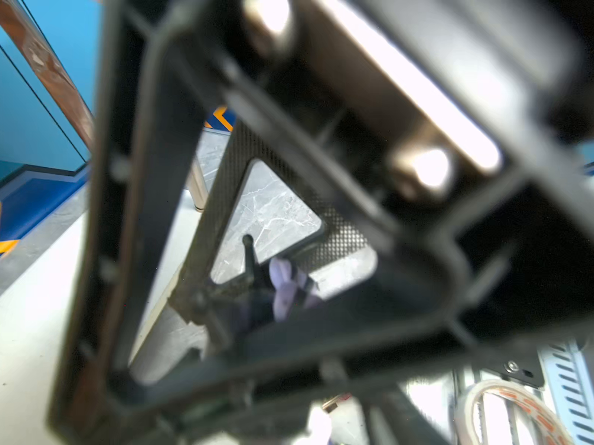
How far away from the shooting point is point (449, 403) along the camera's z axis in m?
0.300

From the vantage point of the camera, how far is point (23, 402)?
22.4 cm

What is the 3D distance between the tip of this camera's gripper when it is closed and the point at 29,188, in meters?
0.617

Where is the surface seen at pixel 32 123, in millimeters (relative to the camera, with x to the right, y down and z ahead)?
(-487, -171, 418)

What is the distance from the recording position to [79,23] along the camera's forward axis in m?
0.452

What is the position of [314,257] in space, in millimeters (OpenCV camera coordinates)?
(6, 13, 99)

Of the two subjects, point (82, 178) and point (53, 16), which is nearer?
point (53, 16)

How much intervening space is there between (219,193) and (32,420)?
31.2 cm

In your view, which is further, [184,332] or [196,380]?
[184,332]

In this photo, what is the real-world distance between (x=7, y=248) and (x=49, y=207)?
94 millimetres

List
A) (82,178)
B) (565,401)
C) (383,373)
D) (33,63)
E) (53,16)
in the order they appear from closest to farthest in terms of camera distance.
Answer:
(383,373) → (33,63) → (565,401) → (53,16) → (82,178)

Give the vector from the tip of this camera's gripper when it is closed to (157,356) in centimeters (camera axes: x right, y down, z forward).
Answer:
(-17.2, 11.3, 21.7)

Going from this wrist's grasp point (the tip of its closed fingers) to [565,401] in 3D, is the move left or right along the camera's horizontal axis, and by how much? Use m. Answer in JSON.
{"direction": "right", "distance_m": 0.308}

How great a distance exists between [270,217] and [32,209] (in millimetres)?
465

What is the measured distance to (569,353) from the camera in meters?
0.340

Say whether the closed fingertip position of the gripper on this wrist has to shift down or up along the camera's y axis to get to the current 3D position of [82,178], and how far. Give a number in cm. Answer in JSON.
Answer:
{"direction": "up", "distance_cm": 14.1}

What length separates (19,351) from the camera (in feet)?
0.819

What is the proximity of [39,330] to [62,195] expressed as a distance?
34.6 centimetres

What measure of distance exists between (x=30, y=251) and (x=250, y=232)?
384 millimetres

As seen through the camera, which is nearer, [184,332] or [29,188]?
[184,332]

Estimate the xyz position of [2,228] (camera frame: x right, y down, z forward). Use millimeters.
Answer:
(-532, 11, 408)

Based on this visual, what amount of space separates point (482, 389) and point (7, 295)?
0.577m

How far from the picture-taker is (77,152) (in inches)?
19.76

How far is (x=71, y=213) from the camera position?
45.4 cm

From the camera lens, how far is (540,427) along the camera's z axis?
0.291 meters

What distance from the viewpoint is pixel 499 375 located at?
0.317m

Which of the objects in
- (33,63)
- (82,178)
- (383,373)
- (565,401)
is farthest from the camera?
(82,178)
